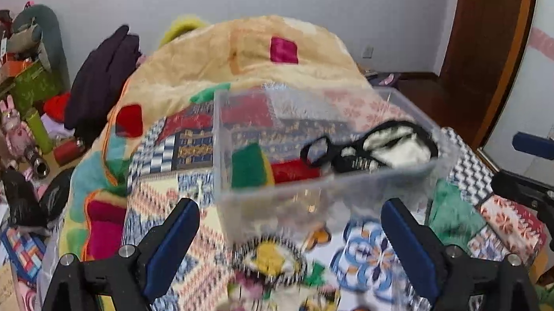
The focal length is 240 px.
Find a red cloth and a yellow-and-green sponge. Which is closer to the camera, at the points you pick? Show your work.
Red cloth: pixel (292, 171), depth: about 24.2 cm
Yellow-and-green sponge: pixel (249, 169), depth: about 22.0 cm
Depths: 22.0 < 24.2
Closer: yellow-and-green sponge
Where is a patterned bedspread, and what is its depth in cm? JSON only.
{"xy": [365, 258], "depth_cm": 19.6}
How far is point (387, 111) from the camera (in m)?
0.35
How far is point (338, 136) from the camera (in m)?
0.35
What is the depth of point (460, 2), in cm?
150.9
